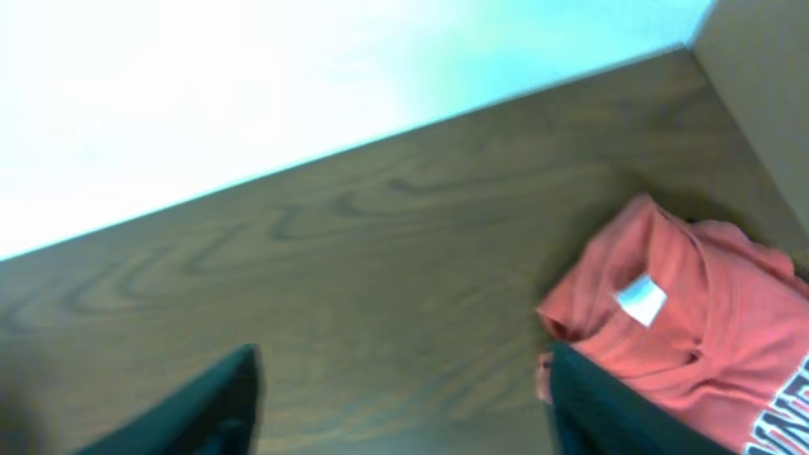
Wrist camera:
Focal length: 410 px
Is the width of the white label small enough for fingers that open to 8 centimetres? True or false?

True

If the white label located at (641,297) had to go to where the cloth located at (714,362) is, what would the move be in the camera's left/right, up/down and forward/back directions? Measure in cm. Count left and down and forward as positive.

-4.8, 4.7, -1.5

